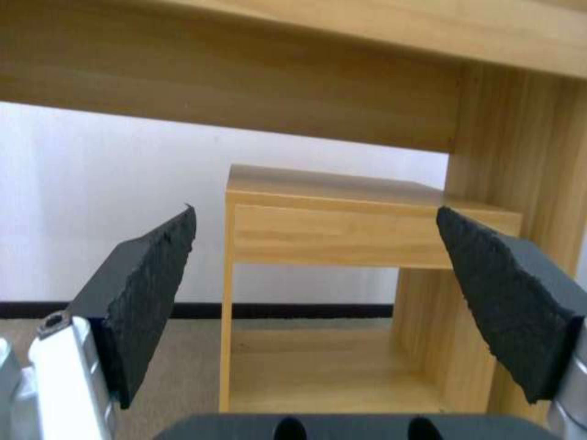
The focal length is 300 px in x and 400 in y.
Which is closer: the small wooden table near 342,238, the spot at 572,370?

the spot at 572,370

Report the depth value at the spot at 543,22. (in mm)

~443 mm

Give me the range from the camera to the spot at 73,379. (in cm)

~6.0 cm

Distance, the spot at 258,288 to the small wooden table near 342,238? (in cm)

~73.6 cm

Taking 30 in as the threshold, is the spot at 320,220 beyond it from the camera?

no

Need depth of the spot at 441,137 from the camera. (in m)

~0.798 m

